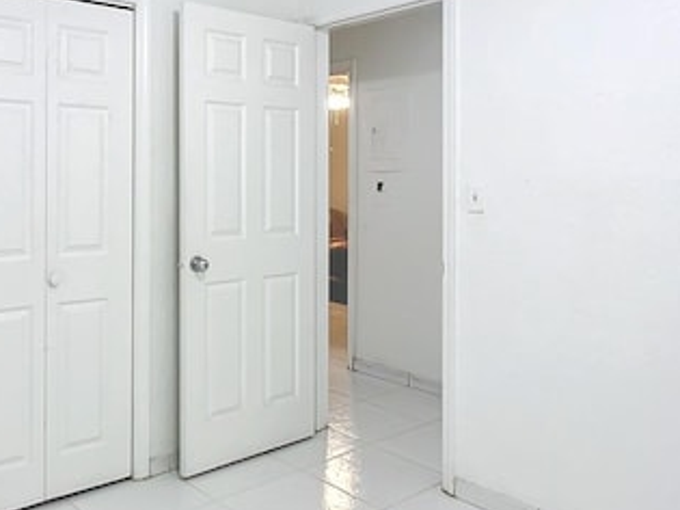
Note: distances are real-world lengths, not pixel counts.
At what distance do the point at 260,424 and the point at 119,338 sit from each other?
2.62 ft

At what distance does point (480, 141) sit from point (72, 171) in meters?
1.62

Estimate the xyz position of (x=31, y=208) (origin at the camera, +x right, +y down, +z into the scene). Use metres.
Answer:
(-1.19, -0.18, 2.48)

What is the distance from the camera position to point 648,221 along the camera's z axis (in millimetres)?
2374

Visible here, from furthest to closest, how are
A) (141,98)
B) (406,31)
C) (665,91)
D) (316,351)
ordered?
(406,31) > (316,351) > (141,98) > (665,91)

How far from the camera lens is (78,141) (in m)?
2.59

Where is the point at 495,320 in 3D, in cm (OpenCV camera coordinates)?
(58, 23, 279)

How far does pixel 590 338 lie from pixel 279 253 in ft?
4.48

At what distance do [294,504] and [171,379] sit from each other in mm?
732

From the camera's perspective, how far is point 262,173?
10.3 ft

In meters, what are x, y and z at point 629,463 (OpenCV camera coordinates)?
(0.92, 0.66, 2.51)

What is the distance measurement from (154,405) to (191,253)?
0.68m

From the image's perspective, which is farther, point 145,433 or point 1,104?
point 145,433

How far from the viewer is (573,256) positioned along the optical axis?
8.38ft

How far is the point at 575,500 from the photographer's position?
2.65m

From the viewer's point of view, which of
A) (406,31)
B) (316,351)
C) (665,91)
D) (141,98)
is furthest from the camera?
(406,31)

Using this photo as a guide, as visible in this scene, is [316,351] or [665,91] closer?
[665,91]

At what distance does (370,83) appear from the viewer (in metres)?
4.50

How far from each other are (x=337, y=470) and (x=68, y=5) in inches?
89.5

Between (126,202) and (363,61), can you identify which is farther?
(363,61)

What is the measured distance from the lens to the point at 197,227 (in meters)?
2.90

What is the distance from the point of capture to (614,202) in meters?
2.44

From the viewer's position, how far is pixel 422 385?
14.3ft
